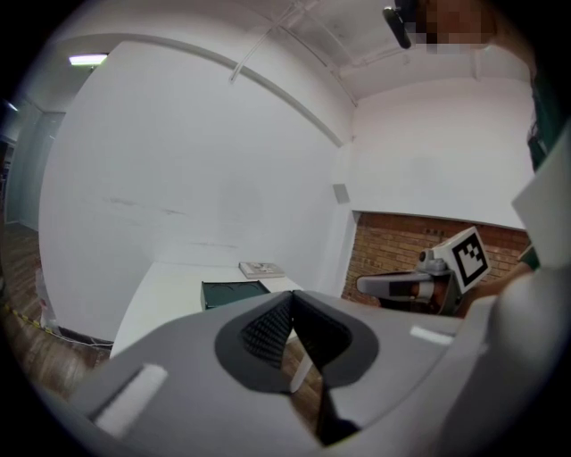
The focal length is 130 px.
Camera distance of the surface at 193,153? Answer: around 0.58 m
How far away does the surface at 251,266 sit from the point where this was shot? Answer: around 0.81 m
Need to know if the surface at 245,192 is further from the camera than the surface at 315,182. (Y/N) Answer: N
